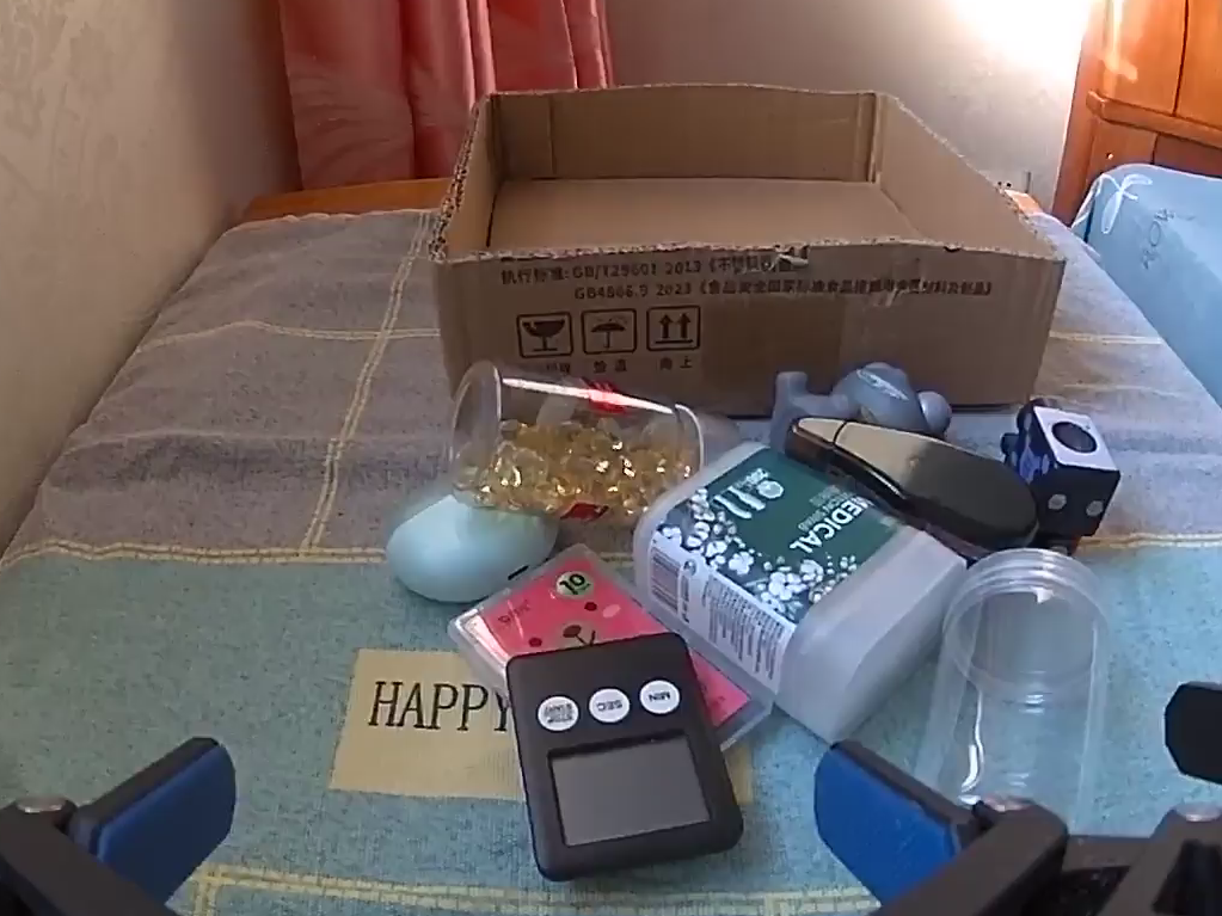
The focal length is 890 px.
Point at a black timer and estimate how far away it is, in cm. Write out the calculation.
Location: (620, 755)
Edges: (521, 770), (715, 738)
Span in the image = √((715 - 521)² + (770 - 738)²) = 197 px
Real span ≈ 5.1 cm
Distance from the camera = focal length · real span / span in the image = 890 · 5.1 / 197 = 23.0 cm
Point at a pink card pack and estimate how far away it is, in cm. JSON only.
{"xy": [536, 619], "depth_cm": 27.2}
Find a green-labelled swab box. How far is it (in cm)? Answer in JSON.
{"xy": [788, 564], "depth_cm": 23.8}
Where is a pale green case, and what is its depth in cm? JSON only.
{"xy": [459, 548], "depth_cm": 28.2}
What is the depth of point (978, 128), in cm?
108.4
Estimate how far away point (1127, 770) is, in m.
0.22
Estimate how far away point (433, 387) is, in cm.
38.9
